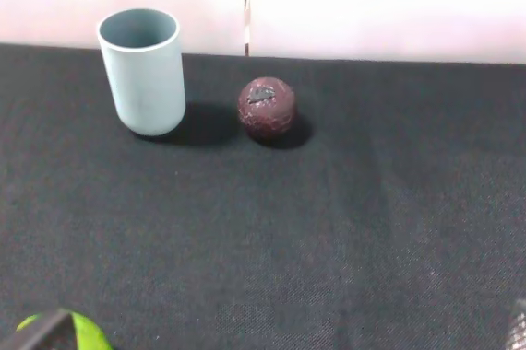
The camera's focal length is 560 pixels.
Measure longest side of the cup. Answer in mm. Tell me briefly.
Somewhere around 117 millimetres.
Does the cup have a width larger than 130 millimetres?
No.
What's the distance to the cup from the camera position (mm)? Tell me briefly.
Depth: 494 millimetres.
